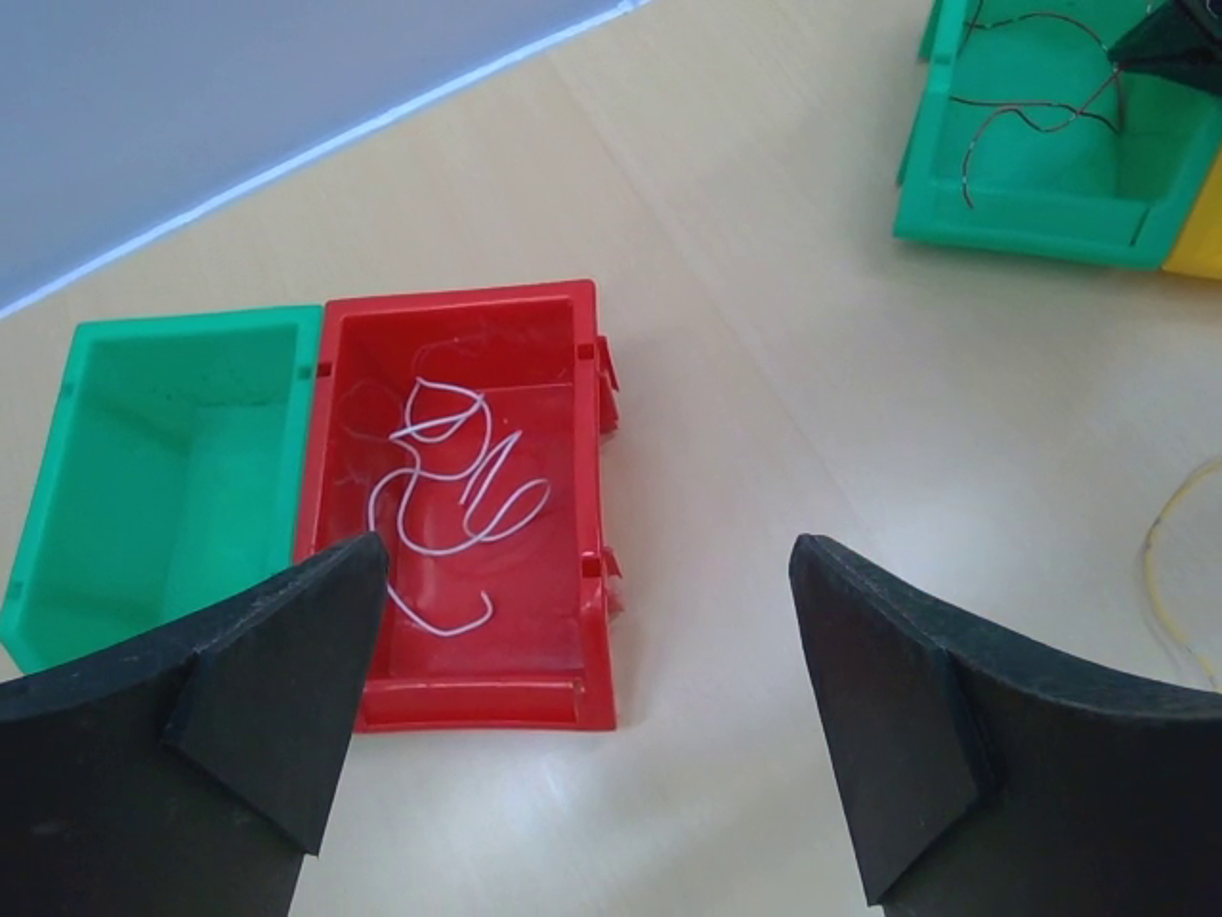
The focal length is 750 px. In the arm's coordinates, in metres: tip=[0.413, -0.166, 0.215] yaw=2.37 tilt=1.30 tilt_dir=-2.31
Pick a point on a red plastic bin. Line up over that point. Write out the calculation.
Red plastic bin: pixel (524, 344)
Going straight down, the gripper lands at: (662, 685)
Gap right in the picture ≈ -0.053 m
Gap up in the picture ≈ 0.142 m
Picture right, in the arm's axes = (cos(yaw), sin(yaw)) = (cos(2.37), sin(2.37)) = (-0.717, 0.697)
Picture up, in the arm's axes = (-sin(yaw), cos(yaw)) = (-0.697, -0.717)
Move = gap right × picture right + gap up × picture up = -0.053 × (-0.717, 0.697) + 0.142 × (-0.697, -0.717) = (-0.061, -0.139) m
New position = tip + move = (0.413, -0.166) + (-0.061, -0.139) = (0.352, -0.305) m
Length of the move = √((-0.061)² + (-0.139)²) = 0.152 m
Lined up before moving (within 0.02 m)? 0.152 ≥ 0.02, so no
